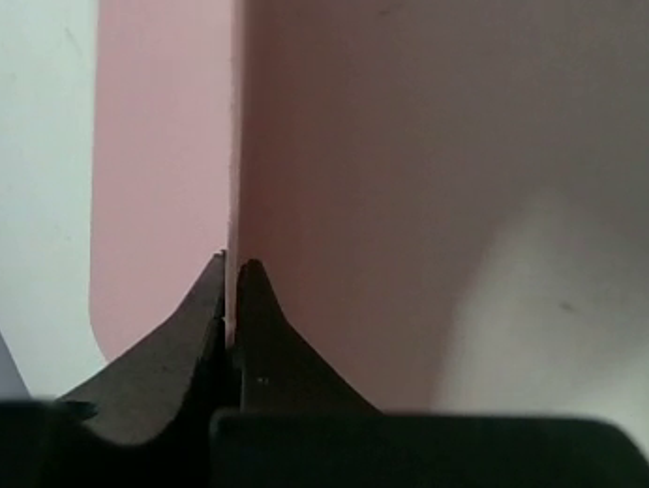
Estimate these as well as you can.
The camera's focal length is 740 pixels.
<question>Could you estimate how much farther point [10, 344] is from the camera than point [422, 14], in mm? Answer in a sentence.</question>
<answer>Compared with point [422, 14], point [10, 344] is farther from the lens by 388 millimeters.</answer>
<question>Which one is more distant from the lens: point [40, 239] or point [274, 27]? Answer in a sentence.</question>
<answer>Between point [274, 27] and point [40, 239], the one that lies farther from the camera is point [40, 239].</answer>
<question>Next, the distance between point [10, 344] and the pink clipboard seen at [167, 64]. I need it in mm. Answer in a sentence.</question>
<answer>The vector from point [10, 344] to the pink clipboard seen at [167, 64] has a length of 377 millimeters.</answer>
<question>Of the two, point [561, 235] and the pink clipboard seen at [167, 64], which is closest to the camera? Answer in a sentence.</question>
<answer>Between point [561, 235] and the pink clipboard seen at [167, 64], the one more in the foreground is point [561, 235].</answer>
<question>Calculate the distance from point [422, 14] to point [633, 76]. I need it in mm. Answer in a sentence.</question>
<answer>Point [422, 14] and point [633, 76] are 47 millimeters apart.</answer>
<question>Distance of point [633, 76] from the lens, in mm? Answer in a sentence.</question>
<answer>The range from the camera to point [633, 76] is 129 millimeters.</answer>
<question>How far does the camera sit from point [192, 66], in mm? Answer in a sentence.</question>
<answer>The camera is separated from point [192, 66] by 234 millimeters.</answer>
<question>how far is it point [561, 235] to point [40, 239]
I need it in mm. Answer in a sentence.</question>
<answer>The direct distance between point [561, 235] and point [40, 239] works out to 341 millimeters.</answer>
